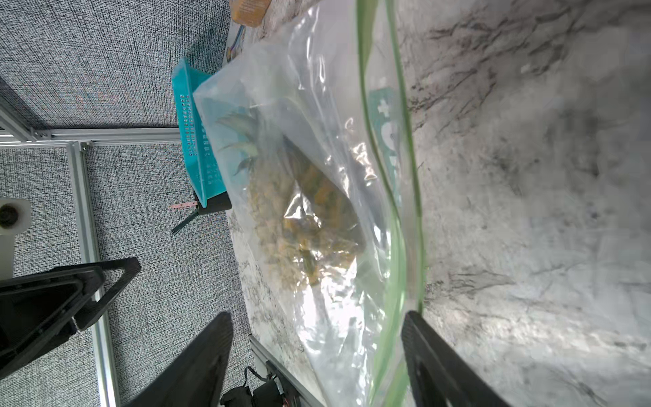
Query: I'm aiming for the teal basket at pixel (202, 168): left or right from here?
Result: Left
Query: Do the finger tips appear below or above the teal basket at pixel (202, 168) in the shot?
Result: Below
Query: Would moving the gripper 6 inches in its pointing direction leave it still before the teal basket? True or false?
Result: True
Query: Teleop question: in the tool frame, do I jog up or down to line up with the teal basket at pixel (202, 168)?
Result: Down
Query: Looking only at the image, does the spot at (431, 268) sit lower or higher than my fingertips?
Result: Higher
